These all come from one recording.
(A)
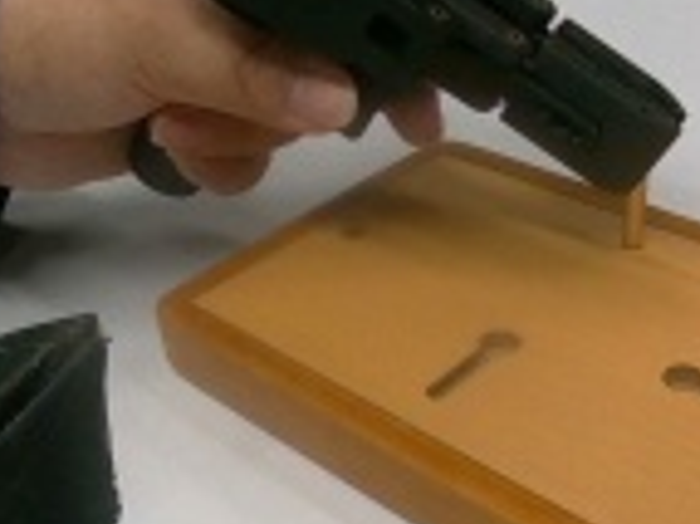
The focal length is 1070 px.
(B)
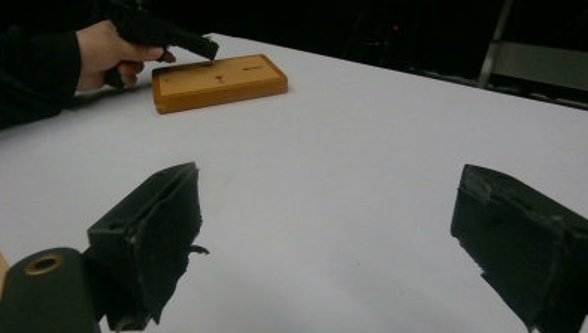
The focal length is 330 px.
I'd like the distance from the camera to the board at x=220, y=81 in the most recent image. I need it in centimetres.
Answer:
Somewhere near 42.6 centimetres.
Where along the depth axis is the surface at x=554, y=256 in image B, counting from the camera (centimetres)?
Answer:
6.3 centimetres.
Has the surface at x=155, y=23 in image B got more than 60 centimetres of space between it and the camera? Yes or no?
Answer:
No
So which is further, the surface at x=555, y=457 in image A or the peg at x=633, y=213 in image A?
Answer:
The peg at x=633, y=213 in image A sits farther back.
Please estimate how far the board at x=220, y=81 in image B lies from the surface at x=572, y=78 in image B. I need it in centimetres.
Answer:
It's about 169.3 centimetres.
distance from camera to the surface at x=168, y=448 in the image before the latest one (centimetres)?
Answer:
That's 27.0 centimetres.
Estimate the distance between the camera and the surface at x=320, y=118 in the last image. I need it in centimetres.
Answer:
Depth: 37.9 centimetres.
